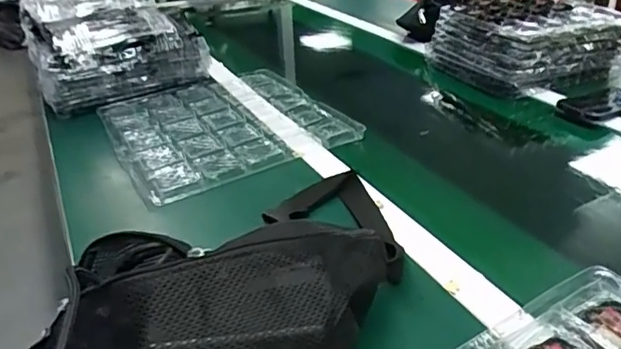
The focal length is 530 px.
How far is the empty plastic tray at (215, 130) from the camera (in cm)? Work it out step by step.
Opposite edges: (139, 196), (361, 123)
Actual span ≈ 37.1 cm
Apparent span = √((361 - 139)² + (196 - 123)²) = 234 px
Distance from the camera = focal length · actual span / apparent span = 530 · 37.1 / 234 = 84.0 cm
